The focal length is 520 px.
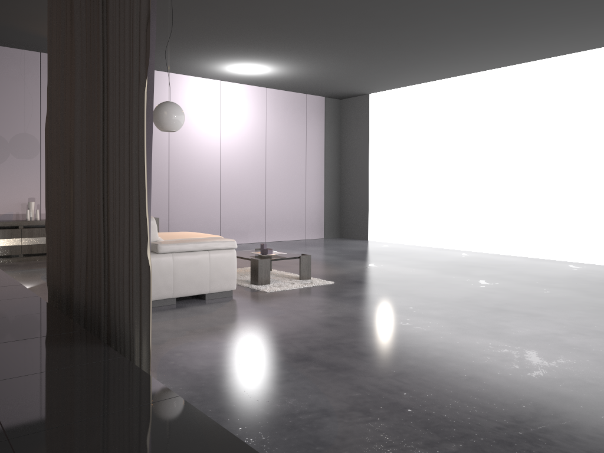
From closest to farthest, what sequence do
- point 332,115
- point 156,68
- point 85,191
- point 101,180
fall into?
point 101,180
point 85,191
point 156,68
point 332,115

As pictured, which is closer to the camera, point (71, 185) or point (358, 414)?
point (358, 414)

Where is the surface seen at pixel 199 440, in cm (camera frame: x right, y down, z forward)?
(-28, 65, 141)

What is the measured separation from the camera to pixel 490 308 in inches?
174

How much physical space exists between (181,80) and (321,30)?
3421 millimetres

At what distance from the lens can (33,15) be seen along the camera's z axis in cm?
602

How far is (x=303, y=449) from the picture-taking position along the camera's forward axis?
6.48 ft

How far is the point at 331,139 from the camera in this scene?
1121 centimetres

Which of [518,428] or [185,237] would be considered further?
[185,237]

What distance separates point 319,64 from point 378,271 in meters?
3.55

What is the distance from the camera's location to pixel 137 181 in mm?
2413

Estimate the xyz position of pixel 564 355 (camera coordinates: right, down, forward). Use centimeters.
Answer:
(158, 93, 315)

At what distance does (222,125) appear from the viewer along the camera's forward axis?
954cm

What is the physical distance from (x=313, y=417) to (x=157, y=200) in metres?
7.05

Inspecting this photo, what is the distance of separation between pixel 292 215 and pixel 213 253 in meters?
5.88

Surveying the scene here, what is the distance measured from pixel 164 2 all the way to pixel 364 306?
3.81 meters

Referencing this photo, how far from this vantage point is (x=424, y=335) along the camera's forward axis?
357 centimetres

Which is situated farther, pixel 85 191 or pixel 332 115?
pixel 332 115

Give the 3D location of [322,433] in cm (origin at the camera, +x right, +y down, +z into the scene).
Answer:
(8, 94, 211)

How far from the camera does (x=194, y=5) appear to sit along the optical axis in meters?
5.68

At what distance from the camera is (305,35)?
672cm

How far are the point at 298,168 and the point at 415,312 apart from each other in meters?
6.64

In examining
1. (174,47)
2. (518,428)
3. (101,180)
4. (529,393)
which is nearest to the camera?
(518,428)
